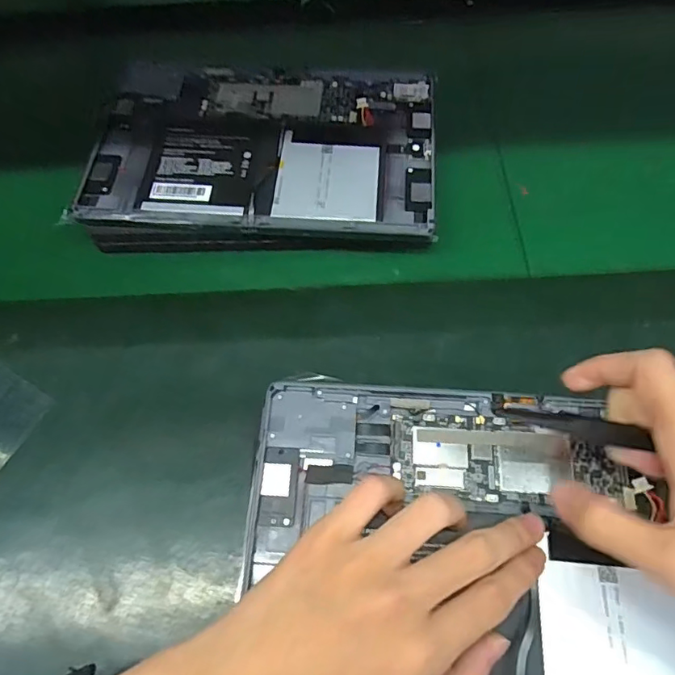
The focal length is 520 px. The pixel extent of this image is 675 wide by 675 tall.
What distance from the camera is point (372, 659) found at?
0.637ft

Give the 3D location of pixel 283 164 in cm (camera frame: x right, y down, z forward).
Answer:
(-4.0, -12.9, 39.2)

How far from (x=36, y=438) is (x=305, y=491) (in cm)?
17.2

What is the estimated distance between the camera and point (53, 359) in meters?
0.337

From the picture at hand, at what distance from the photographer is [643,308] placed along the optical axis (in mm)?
343

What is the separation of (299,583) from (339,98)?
0.361 meters

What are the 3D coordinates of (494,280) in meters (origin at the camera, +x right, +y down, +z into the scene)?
(0.110, -0.040, 0.368)

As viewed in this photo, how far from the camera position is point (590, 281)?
36.1cm

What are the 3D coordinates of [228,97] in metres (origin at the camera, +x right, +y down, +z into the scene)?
(-0.089, -0.196, 0.429)

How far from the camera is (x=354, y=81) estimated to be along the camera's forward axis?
1.423ft

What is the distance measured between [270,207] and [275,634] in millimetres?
268

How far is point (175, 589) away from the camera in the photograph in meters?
0.276

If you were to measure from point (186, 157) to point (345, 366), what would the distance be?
210mm

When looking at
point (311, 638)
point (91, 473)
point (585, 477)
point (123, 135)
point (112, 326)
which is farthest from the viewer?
point (123, 135)

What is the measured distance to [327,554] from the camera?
0.722 feet

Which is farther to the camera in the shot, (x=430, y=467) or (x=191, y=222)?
(x=191, y=222)

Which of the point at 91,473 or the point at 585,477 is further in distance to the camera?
the point at 91,473

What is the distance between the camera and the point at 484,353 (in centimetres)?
33.1

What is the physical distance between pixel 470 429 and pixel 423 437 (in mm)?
26

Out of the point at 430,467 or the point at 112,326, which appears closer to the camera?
the point at 430,467

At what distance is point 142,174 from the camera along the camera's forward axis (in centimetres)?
39.0

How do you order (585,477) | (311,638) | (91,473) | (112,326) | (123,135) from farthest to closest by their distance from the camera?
(123,135), (112,326), (91,473), (585,477), (311,638)

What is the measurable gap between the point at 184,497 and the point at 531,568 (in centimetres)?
18.4
